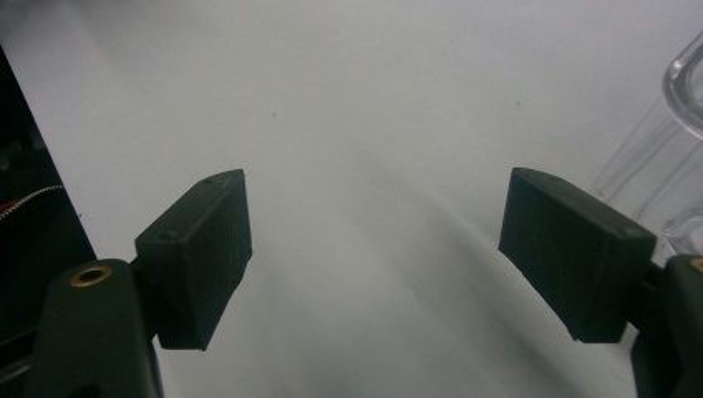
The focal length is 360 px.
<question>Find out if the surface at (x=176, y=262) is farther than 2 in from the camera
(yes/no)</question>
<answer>Yes</answer>
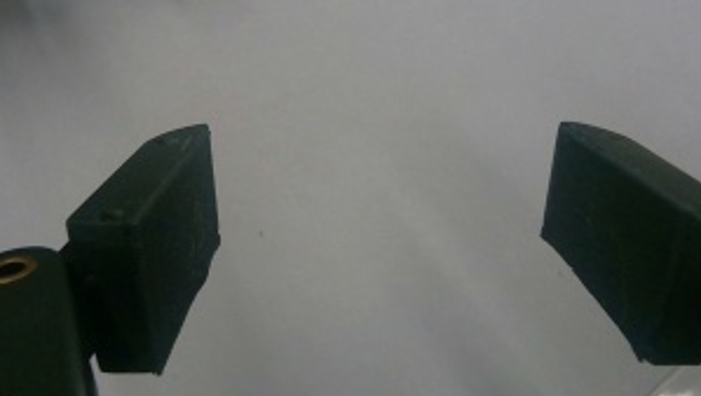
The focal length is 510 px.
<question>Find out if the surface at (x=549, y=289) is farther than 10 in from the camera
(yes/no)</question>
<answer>No</answer>
